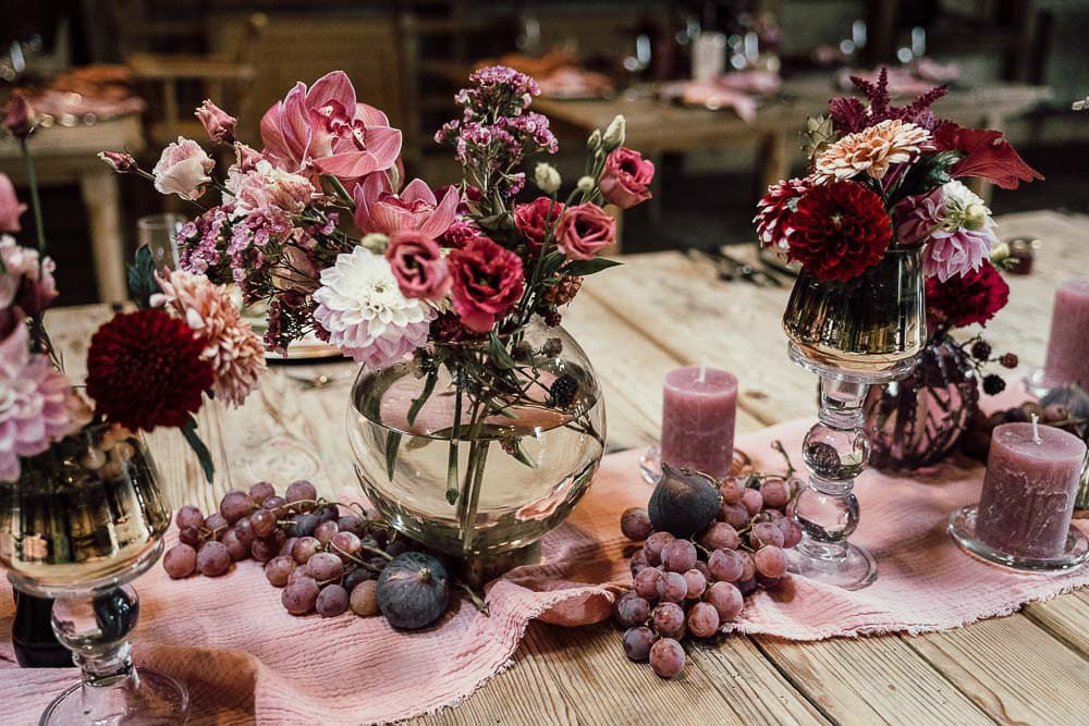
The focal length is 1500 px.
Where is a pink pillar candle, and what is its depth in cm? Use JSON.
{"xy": [699, 419], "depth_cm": 120.2}
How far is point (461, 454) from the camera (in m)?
1.00
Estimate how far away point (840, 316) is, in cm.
104.3
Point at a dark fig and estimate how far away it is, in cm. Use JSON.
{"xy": [413, 590], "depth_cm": 102.3}
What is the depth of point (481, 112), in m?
0.99
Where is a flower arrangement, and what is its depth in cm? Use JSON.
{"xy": [889, 188], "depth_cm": 102.0}
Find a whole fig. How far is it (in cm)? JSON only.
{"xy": [683, 502], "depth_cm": 104.9}
